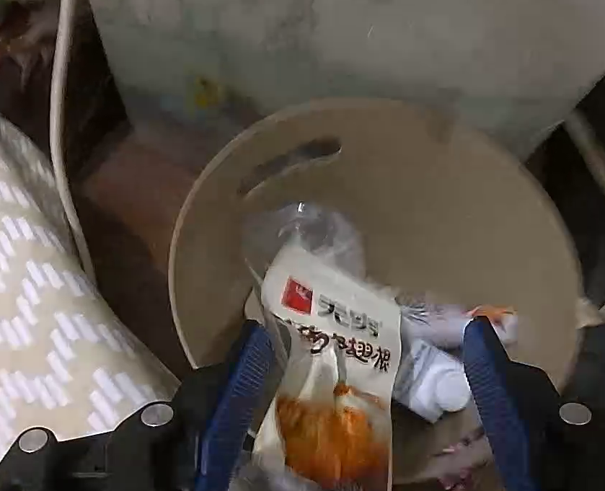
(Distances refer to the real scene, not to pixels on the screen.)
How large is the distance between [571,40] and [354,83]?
132 mm

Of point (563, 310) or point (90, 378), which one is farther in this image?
point (563, 310)

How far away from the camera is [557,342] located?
0.200 m

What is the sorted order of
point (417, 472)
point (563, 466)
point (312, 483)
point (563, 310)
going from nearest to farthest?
point (563, 466) < point (312, 483) < point (417, 472) < point (563, 310)

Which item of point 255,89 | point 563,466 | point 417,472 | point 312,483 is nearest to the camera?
point 563,466

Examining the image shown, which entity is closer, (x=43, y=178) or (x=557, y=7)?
(x=557, y=7)

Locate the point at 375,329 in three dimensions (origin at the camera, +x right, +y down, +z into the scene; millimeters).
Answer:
(32, 38, 195)

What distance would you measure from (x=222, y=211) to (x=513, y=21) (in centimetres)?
18.2

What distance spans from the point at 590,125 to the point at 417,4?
1.668 feet

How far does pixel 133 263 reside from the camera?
0.427m

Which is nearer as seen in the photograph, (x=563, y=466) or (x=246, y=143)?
(x=563, y=466)

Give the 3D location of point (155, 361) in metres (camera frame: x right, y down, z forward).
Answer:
(-0.063, 0.049, 0.177)

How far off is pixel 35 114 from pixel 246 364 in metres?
0.375

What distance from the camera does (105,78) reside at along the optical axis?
41.6cm

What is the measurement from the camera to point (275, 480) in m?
0.146

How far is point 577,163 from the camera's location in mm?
516

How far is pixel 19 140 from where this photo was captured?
26.4 cm

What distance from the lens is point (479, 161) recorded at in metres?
0.249

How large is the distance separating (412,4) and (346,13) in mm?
38

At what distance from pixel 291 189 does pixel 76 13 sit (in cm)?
31.8

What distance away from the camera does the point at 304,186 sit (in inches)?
10.93

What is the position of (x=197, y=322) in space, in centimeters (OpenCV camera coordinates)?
(-4.6, 3.4, 18.9)

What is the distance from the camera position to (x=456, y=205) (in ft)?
0.885
